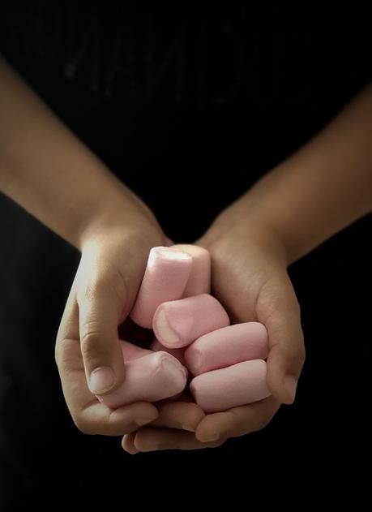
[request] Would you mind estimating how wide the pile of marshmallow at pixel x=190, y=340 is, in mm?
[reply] Maybe 85 mm.
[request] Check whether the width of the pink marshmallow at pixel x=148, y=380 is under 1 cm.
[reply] Nope.
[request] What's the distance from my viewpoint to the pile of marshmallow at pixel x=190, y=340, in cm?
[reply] That's 50.6 cm.
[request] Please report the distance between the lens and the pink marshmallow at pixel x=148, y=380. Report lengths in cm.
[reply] Looks like 46.3 cm.
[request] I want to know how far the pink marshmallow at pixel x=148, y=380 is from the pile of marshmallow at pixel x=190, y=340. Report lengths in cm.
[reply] About 4.9 cm.
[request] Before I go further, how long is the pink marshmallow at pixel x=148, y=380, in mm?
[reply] close to 41 mm
